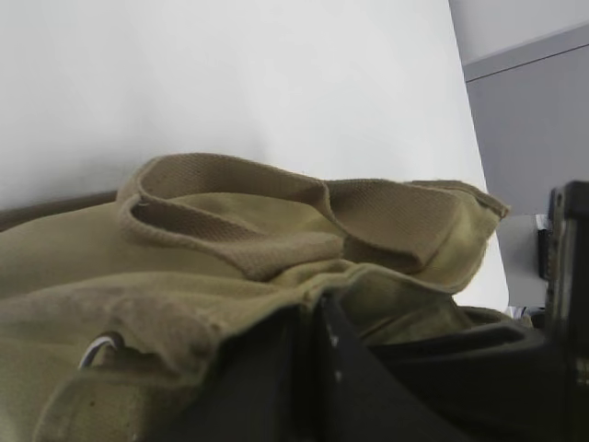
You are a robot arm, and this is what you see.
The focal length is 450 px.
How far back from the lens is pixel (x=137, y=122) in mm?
Approximately 214 millimeters.

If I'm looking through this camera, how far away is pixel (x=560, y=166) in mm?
Approximately 649 millimeters.

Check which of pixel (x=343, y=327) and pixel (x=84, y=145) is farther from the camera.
Pixel (x=84, y=145).

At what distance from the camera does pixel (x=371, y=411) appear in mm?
Approximately 68 millimeters.

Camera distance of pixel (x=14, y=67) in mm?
Approximately 178 millimeters.

